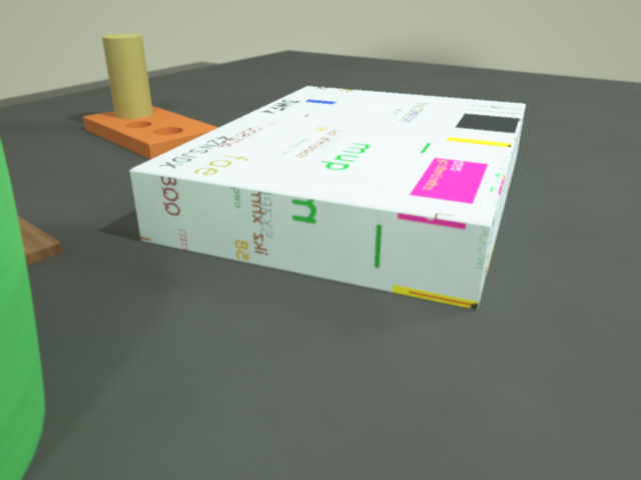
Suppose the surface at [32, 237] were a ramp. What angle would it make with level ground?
0 degrees

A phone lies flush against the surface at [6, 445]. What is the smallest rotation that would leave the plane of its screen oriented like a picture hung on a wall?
6 degrees

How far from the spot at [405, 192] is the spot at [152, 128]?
0.247 m

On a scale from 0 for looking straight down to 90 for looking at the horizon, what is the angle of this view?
63 degrees

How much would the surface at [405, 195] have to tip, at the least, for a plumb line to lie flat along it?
90 degrees

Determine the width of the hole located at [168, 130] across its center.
0.021 m

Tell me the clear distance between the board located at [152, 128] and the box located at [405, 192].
0.050 m

